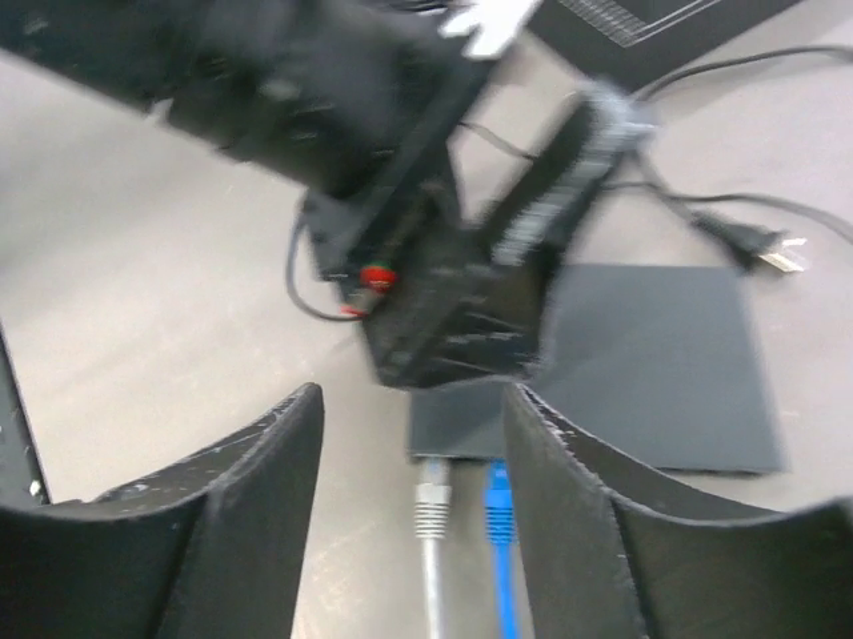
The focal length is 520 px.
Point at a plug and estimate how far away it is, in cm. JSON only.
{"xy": [753, 245], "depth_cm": 26.7}
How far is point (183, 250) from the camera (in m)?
0.310
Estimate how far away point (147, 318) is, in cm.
29.0
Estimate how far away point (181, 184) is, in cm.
33.5
